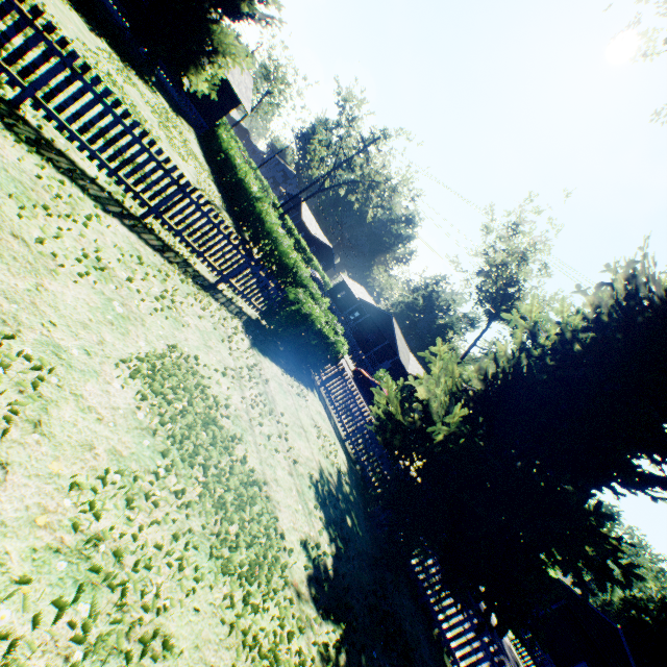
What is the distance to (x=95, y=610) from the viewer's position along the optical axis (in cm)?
242

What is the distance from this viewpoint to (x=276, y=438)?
7.07 m

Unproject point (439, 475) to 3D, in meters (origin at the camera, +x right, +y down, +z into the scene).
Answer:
(2.94, 3.95, 9.27)

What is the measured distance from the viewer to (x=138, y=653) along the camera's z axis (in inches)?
102

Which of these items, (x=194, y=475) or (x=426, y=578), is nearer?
(x=194, y=475)

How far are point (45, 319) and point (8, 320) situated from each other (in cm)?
39

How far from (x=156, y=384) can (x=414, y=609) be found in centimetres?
878

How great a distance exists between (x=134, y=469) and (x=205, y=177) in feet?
62.3

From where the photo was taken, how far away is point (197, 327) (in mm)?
6805

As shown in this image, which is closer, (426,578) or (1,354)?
(1,354)

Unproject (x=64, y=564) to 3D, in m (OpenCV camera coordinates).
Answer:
(-1.98, 1.70, 2.46)

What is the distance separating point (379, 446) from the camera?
1162 centimetres

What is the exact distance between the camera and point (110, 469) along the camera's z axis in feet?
10.5

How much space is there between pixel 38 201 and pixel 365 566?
8.91 meters

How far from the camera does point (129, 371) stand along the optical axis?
4305 millimetres

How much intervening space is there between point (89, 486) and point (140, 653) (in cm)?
138

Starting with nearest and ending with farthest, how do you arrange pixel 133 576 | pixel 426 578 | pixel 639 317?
pixel 133 576 → pixel 639 317 → pixel 426 578

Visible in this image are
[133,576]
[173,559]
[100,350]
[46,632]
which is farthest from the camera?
[100,350]

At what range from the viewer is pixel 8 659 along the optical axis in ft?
6.39

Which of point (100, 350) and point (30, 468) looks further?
point (100, 350)

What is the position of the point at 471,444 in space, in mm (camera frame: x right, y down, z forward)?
(3068, 2466, 7410)

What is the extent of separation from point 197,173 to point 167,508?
17604mm

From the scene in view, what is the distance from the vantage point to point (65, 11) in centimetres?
1212
